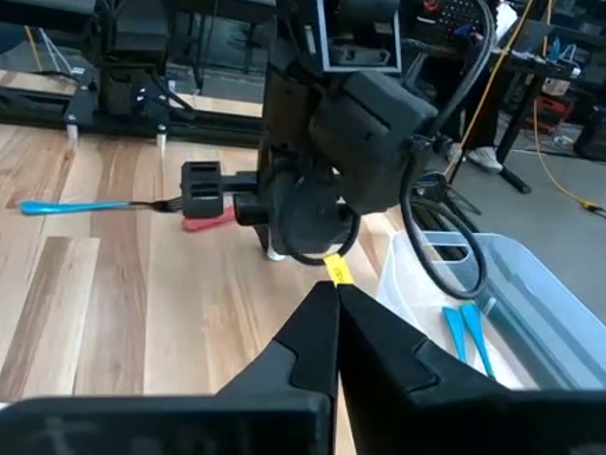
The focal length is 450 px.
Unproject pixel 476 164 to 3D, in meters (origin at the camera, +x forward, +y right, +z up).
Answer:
(3.328, 1.284, 0.468)

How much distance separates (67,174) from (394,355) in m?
0.51

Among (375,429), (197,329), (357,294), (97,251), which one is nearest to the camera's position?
(375,429)

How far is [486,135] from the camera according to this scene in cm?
321.1

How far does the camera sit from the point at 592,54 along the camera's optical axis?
4.66 m

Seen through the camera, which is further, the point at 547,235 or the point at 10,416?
the point at 547,235

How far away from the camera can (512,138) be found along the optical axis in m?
3.27

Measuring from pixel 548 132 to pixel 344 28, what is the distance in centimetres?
458.6

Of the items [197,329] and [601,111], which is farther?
[601,111]

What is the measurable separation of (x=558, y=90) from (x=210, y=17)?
4205 millimetres

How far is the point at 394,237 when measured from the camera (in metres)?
0.37

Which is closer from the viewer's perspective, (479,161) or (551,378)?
(551,378)

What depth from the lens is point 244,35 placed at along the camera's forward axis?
348.3cm

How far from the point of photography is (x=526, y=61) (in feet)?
8.54

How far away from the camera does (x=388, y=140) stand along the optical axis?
0.27m

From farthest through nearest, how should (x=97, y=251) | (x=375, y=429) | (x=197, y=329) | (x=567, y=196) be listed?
(x=567, y=196) → (x=97, y=251) → (x=197, y=329) → (x=375, y=429)

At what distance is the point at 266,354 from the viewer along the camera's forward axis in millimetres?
69

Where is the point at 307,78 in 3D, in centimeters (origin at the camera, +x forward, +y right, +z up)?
(28.9, 0.3, 9.6)

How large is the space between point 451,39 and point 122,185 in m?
2.21

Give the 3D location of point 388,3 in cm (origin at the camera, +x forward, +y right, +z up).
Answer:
(27.9, 5.4, 14.1)

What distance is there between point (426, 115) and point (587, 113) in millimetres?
4978

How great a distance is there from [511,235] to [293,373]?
275.9 cm

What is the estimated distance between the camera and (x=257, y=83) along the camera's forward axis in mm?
3634
